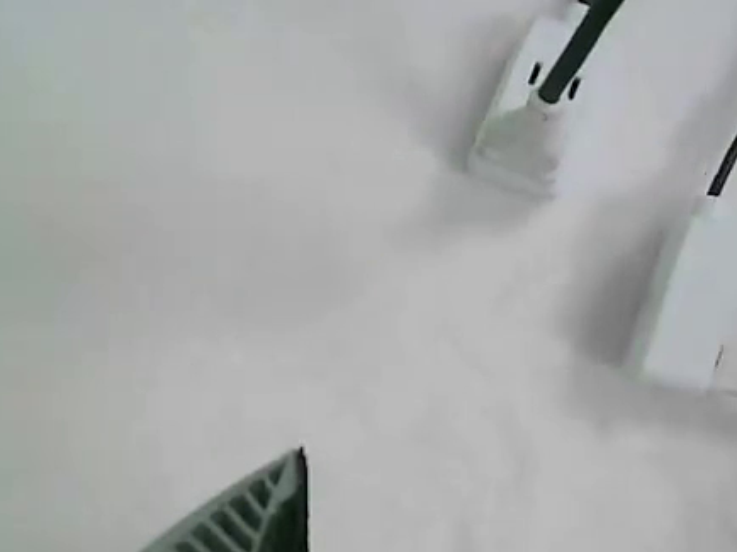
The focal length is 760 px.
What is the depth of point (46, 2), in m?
0.257
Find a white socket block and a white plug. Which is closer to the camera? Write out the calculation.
White socket block: pixel (698, 287), depth ≈ 23.7 cm
White plug: pixel (520, 141), depth ≈ 20.4 cm
Compare the depths: 20.4 < 23.7
Answer: white plug
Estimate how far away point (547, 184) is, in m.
0.223
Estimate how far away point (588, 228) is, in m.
0.242
